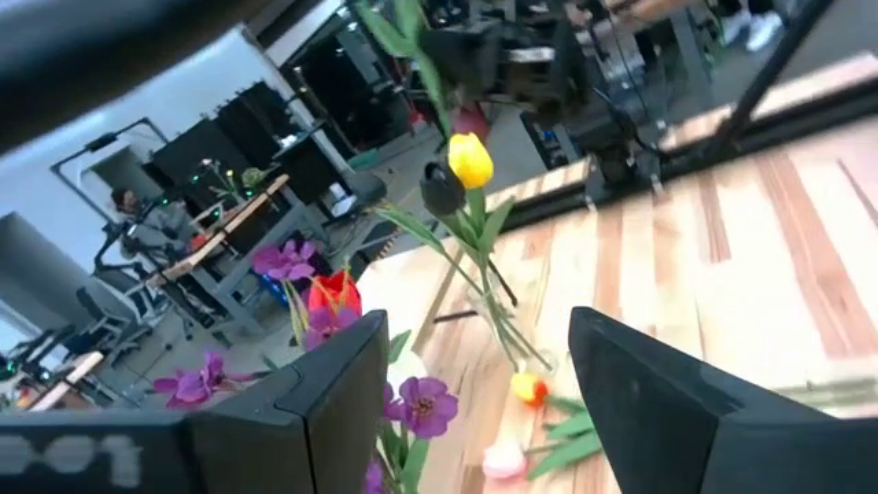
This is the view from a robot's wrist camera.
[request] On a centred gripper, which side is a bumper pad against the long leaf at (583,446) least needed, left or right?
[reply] Left
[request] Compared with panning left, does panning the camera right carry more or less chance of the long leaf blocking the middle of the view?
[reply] More
